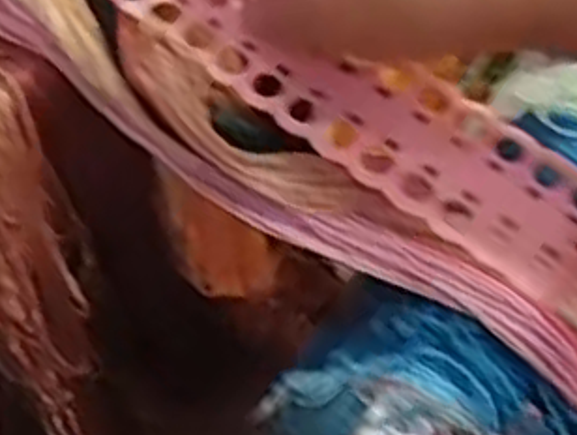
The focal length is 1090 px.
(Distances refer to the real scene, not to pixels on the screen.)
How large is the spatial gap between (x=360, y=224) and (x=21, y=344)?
0.128 meters

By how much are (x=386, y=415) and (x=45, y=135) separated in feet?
0.510

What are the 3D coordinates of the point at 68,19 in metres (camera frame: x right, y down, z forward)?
(-0.073, -0.066, 0.360)

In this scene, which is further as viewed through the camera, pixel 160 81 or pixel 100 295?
pixel 100 295

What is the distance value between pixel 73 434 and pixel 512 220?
0.594 feet

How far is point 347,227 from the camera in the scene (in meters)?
0.358

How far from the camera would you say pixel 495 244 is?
36.0cm

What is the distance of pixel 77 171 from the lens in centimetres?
39.3

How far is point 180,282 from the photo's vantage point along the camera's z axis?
0.449 m

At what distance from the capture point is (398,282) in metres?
0.348

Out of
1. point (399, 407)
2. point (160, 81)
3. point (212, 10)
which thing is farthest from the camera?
point (212, 10)

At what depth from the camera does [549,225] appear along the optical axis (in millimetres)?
367

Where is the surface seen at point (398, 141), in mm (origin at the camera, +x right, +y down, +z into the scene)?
(38, -26, 375)

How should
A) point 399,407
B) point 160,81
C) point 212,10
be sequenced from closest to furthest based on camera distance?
1. point 399,407
2. point 160,81
3. point 212,10

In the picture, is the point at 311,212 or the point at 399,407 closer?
the point at 399,407

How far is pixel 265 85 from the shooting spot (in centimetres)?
37.9

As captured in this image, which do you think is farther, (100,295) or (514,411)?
(100,295)

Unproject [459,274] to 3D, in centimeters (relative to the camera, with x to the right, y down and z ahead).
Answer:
(5.4, 1.8, 34.7)

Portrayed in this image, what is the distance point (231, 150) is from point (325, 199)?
0.035m

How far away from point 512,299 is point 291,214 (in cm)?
7.5

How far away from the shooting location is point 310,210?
1.179ft

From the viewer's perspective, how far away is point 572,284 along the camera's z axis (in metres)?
0.360

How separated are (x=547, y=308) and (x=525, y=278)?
0.012 m
